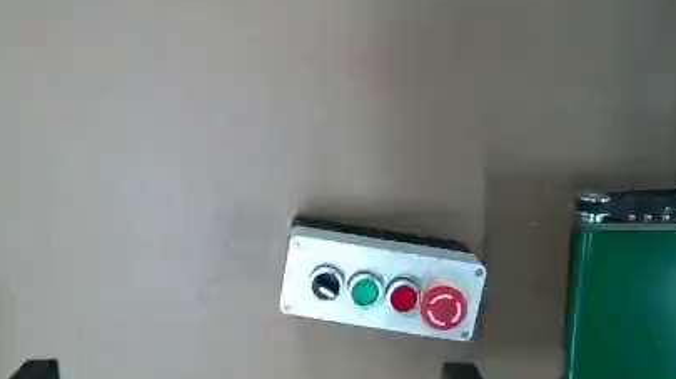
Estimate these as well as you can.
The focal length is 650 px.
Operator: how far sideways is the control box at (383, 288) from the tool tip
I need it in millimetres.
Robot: right: 81
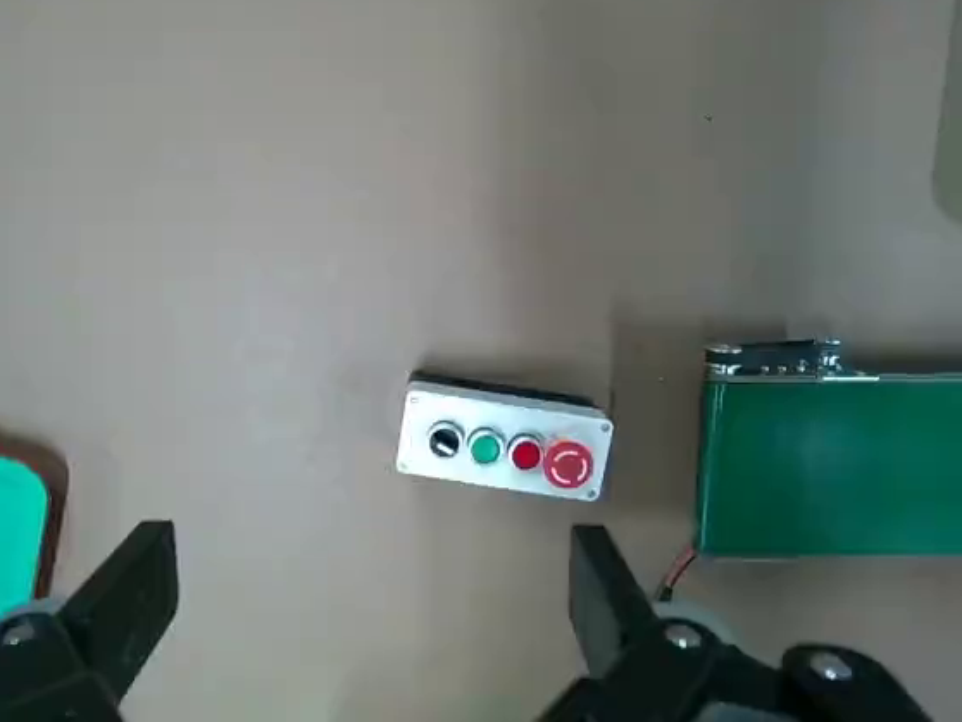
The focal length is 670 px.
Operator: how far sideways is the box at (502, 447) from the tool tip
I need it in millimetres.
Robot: right: 74
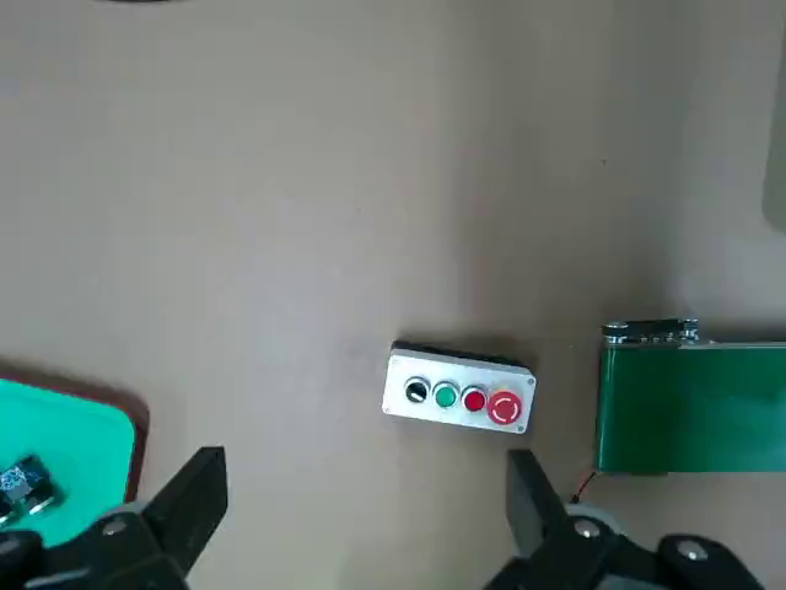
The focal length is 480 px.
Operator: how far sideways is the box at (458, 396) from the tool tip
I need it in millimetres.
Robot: right: 74
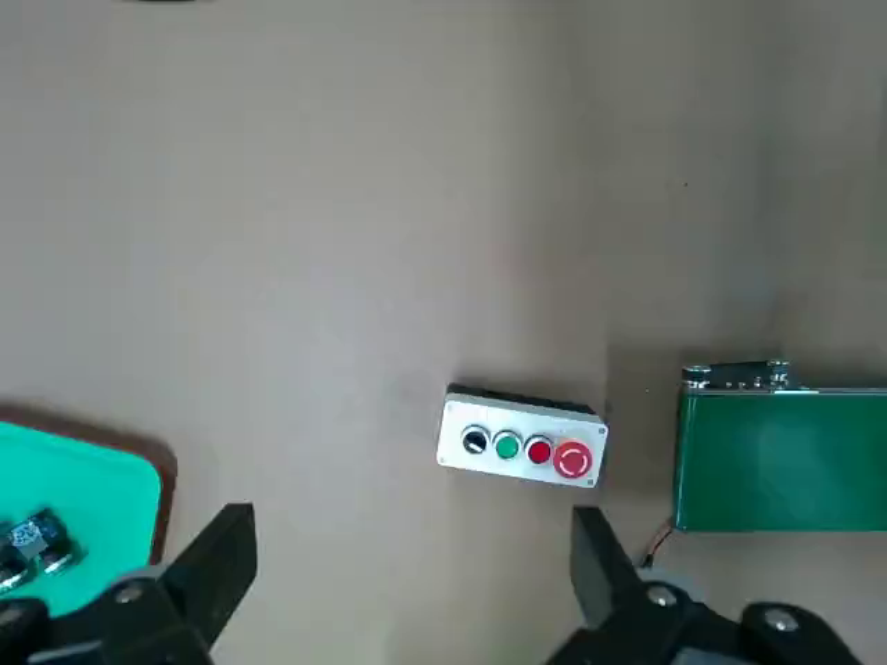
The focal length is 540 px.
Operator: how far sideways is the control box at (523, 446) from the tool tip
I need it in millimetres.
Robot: right: 81
